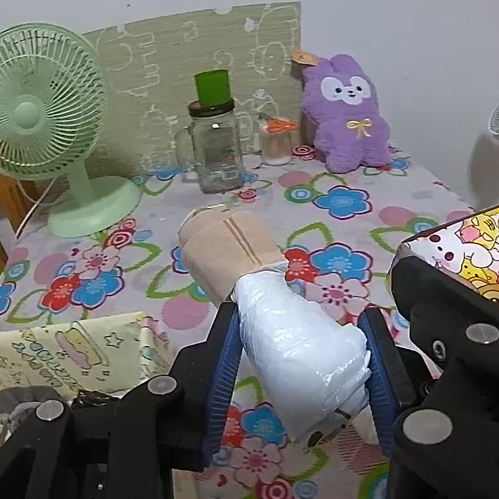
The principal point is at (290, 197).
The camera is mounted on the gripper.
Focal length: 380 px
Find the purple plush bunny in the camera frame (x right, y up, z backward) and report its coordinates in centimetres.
7.3, 20.5, -62.1
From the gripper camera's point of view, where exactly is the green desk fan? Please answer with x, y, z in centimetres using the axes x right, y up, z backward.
-31.6, 13.9, -36.3
